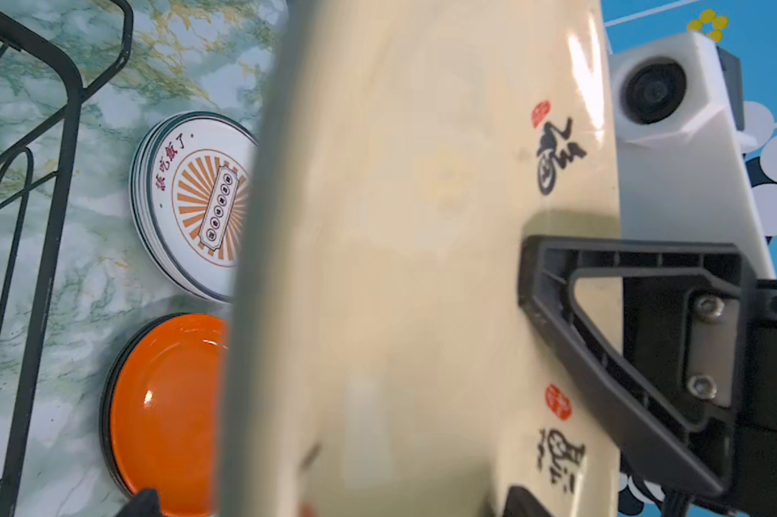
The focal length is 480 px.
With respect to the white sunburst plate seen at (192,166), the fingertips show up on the right side of the frame.
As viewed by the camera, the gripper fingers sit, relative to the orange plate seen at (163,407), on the right.
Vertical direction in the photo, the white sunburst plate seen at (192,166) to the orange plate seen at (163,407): down.
